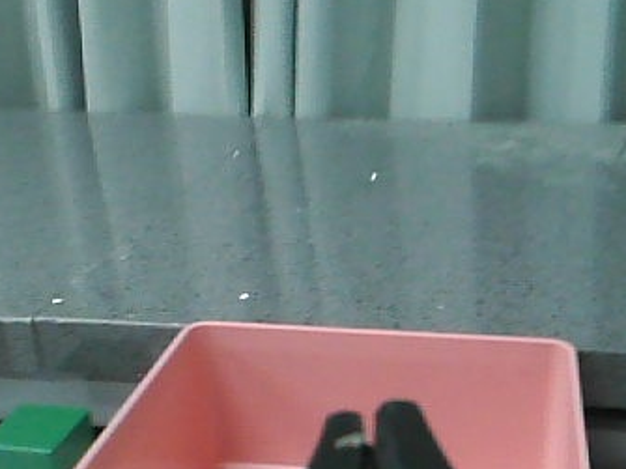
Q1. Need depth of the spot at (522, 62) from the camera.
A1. 46.9 inches.

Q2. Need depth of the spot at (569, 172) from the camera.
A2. 36.8 inches.

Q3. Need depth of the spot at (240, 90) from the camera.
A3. 48.5 inches.

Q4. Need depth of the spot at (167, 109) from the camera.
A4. 50.2 inches.

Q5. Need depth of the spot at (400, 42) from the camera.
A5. 47.4 inches.

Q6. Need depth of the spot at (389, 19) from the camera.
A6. 47.4 inches.

